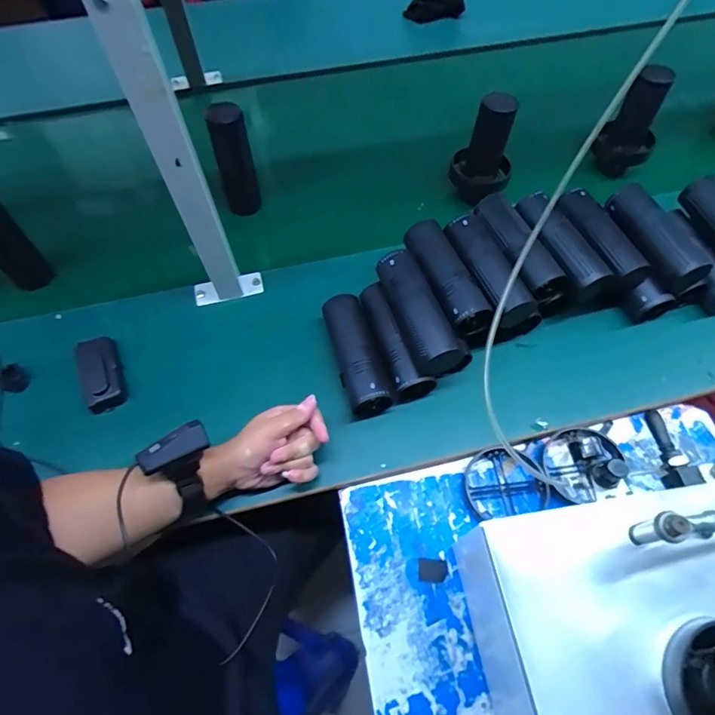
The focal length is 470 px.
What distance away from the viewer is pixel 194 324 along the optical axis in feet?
2.241

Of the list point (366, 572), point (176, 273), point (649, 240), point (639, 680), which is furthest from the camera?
point (176, 273)

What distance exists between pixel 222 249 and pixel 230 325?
0.113 m

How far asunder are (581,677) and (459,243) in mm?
482

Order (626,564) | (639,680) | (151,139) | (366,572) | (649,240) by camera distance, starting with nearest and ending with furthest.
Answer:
(639,680) < (626,564) < (151,139) < (366,572) < (649,240)

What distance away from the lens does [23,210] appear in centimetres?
81.9

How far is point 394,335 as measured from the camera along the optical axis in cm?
61.1

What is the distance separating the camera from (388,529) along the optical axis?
1.843ft

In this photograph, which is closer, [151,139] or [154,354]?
[151,139]

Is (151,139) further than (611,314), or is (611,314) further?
(611,314)

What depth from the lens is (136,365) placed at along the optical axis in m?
0.650

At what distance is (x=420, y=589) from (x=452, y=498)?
11.0 centimetres

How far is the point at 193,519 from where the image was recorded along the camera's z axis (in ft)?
1.812

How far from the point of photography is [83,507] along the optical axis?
45.6cm

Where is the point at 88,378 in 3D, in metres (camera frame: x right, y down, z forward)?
(-0.365, 0.028, 0.635)

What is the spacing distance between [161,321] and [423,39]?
98.2 cm

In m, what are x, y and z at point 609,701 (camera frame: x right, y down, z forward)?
(0.189, 0.258, 0.352)

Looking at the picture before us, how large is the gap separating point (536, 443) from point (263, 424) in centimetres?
34.8

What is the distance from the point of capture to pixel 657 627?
1.223 feet

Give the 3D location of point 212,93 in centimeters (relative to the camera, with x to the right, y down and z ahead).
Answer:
(-30.9, -56.2, 99.5)

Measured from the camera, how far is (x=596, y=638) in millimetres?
374

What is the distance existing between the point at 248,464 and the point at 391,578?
209 millimetres

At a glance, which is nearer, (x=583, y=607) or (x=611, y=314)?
(x=583, y=607)
